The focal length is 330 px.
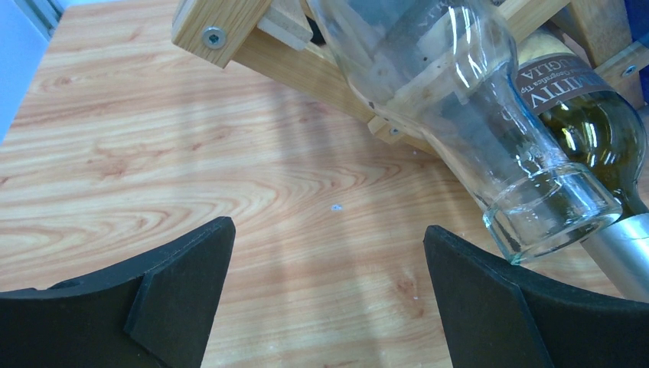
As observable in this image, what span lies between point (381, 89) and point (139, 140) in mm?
257

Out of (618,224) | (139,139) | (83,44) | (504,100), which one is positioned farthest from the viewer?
(83,44)

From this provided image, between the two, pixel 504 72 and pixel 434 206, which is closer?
pixel 504 72

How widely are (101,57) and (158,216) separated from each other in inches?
9.01

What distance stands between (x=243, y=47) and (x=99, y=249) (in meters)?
0.20

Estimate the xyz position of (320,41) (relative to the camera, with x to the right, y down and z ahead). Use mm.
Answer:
(-4, -60, 135)

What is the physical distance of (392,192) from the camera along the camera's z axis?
0.26 meters

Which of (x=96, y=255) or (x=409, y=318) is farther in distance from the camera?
(x=96, y=255)

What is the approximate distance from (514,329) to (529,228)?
0.105 ft

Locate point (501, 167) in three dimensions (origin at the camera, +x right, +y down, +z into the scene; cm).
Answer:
(5.3, -0.6, 10.2)

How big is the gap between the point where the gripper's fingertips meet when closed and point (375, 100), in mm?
60

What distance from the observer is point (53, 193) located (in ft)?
0.87

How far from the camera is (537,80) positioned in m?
0.15

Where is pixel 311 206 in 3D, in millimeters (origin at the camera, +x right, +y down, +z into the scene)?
(-15, 15, 252)

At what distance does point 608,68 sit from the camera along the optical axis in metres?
0.19

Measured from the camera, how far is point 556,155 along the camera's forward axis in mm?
97

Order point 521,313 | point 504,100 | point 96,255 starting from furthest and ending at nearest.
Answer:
point 96,255
point 504,100
point 521,313

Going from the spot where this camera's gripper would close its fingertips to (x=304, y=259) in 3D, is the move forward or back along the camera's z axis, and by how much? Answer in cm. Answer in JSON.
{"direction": "forward", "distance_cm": 8.0}

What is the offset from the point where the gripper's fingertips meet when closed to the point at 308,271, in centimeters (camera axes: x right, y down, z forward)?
(-1.4, 3.8, 7.6)

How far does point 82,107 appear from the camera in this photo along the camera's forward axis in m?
0.32

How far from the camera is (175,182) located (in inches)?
10.55

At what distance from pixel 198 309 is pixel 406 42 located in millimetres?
114

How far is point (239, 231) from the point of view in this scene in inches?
9.57

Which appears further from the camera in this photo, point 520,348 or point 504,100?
point 504,100

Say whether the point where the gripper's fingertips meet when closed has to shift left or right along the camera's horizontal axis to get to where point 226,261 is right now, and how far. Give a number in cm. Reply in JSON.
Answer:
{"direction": "left", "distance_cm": 4.4}

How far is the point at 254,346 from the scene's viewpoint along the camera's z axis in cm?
20.1

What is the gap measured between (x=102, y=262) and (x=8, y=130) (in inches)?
7.44
